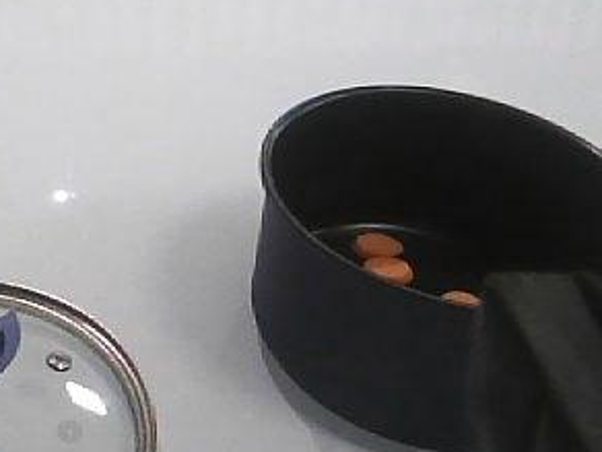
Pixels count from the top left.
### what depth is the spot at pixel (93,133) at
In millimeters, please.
I'd estimate 608 mm.

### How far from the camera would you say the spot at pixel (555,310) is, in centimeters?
About 10.1 cm from the camera.

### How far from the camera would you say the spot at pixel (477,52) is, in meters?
I'd estimate 0.775 m.

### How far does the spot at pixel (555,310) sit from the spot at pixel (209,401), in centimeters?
I'd say 36.4 cm.

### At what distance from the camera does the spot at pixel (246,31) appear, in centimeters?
Roughly 75.1 cm.

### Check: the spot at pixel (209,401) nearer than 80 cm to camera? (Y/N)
Y

